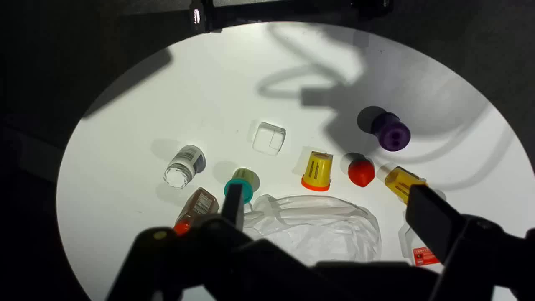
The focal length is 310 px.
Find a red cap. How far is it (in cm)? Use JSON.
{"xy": [361, 172], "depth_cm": 50.8}
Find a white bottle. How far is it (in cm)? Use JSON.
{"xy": [186, 165], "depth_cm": 49.3}
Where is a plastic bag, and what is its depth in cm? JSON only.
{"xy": [324, 229], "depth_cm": 60.5}
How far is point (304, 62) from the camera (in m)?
0.481
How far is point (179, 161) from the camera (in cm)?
50.3
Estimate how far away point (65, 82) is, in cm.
133.3
